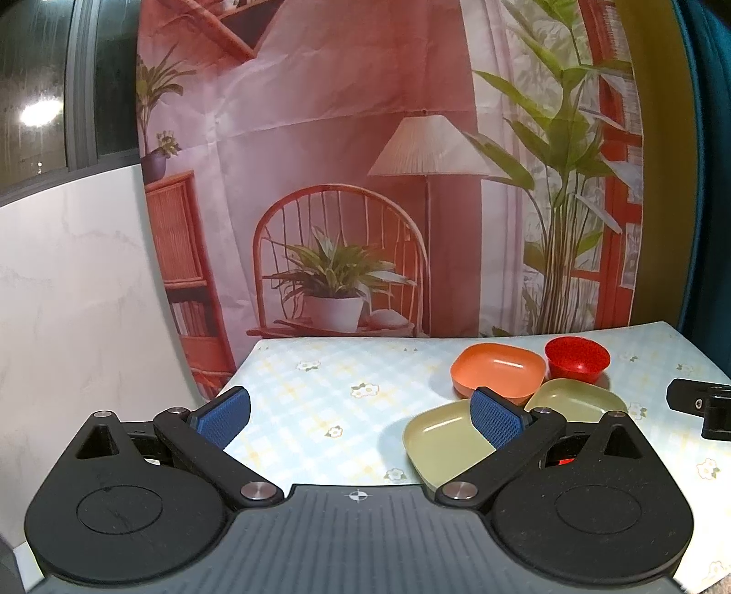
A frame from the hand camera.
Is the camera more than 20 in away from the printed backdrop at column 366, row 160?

yes

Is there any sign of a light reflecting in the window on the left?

Yes, a bright white glare shows on the dark glass.

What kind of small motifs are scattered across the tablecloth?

Flowers

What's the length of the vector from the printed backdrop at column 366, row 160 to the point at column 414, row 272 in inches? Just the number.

10.0

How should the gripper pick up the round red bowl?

Grip it gently by the rim

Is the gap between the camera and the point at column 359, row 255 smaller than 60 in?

yes

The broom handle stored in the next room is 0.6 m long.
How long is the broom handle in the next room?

The broom handle is 0.6 m long.

